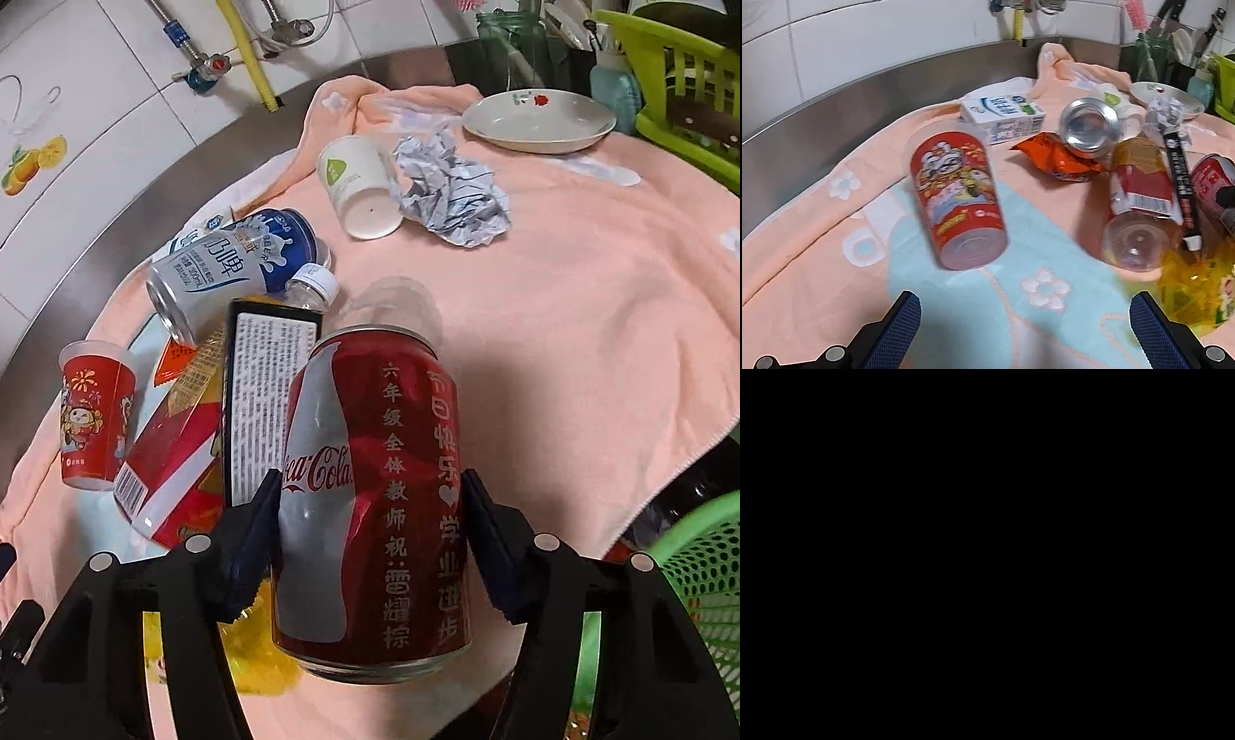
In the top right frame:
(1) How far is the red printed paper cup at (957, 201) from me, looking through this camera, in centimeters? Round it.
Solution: 20 cm
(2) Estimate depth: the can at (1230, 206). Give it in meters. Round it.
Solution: 0.21 m
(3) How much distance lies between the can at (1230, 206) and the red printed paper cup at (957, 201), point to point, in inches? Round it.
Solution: 9 in
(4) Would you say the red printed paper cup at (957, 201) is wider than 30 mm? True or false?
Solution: true
